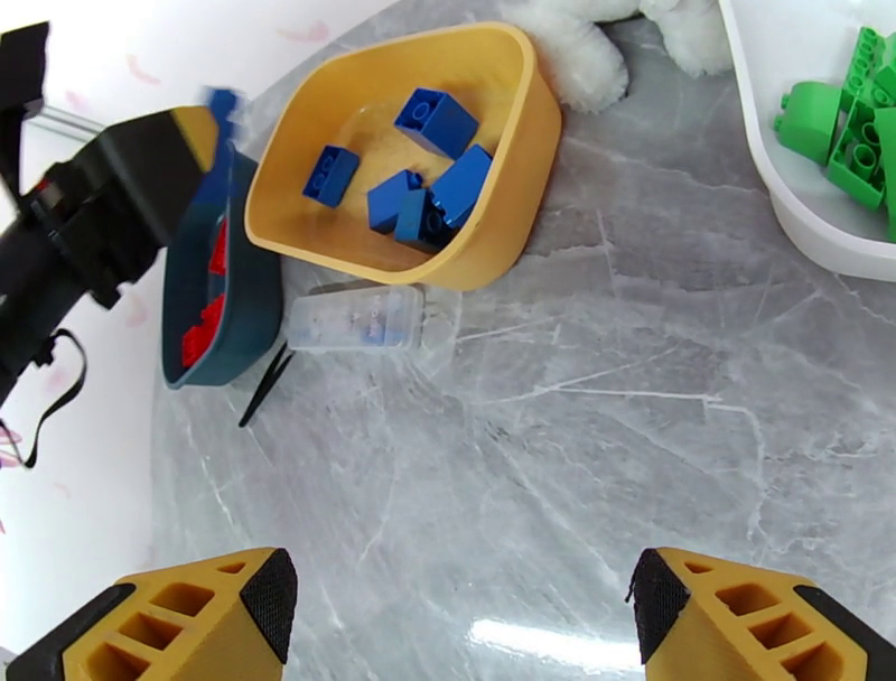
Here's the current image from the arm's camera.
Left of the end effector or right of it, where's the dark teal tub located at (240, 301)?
Left, no doubt.
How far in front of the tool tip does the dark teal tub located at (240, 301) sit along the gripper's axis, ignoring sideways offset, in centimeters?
26.8cm or so.
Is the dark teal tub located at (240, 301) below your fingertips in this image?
No.
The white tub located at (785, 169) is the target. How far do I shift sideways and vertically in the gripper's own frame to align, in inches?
It's 6.3in right and 3.1in up.
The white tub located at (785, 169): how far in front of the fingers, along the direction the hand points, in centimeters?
Looks like 14.0cm.
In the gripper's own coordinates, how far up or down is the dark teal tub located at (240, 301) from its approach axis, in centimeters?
Move the gripper 4.6cm down.
